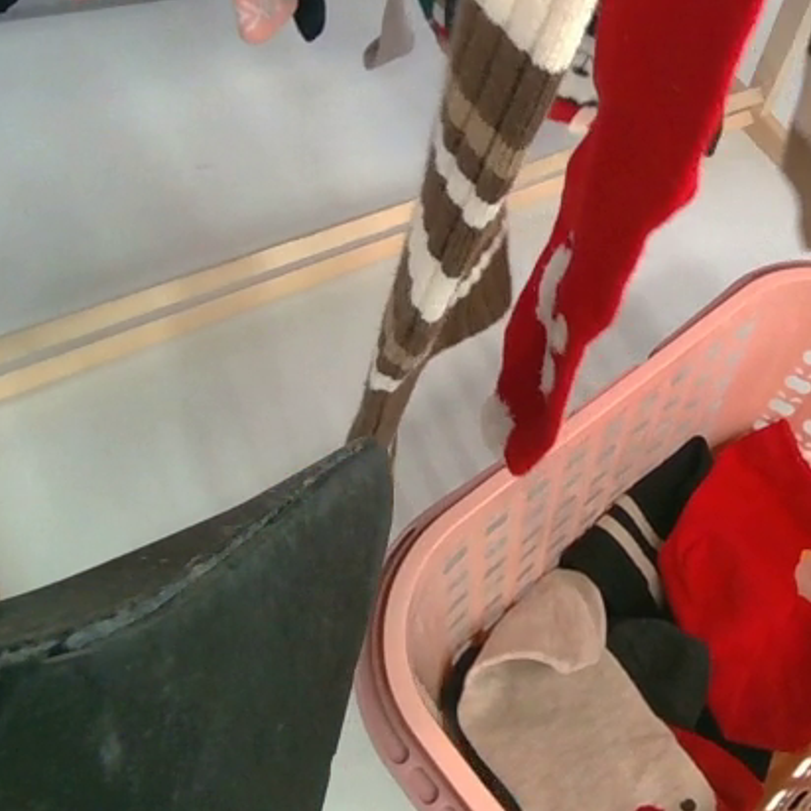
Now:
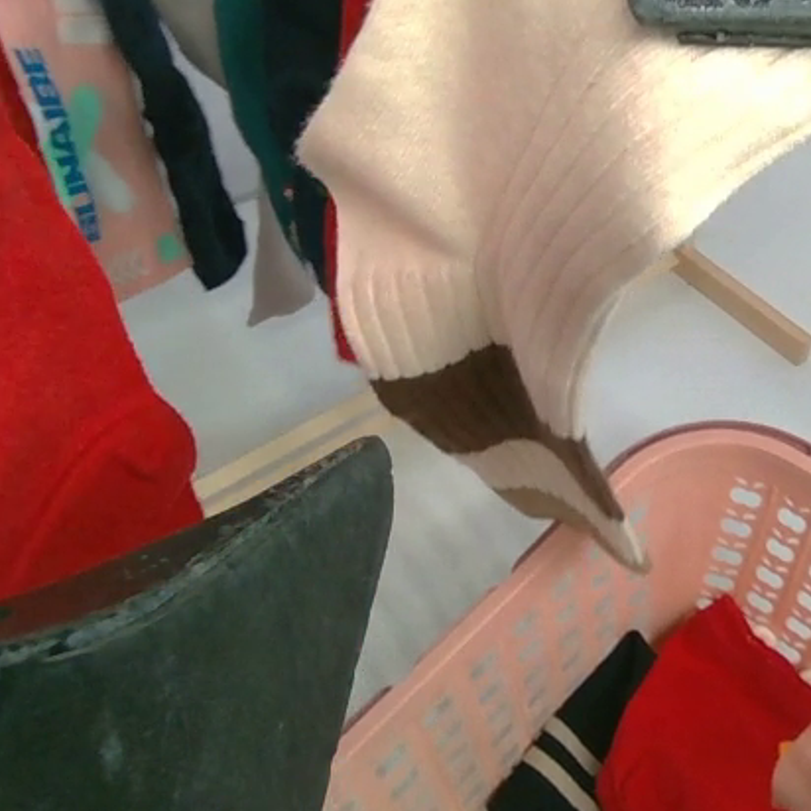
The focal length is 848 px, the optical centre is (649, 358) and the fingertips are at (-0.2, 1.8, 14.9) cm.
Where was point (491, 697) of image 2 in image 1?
[578, 479]
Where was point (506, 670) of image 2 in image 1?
[594, 461]
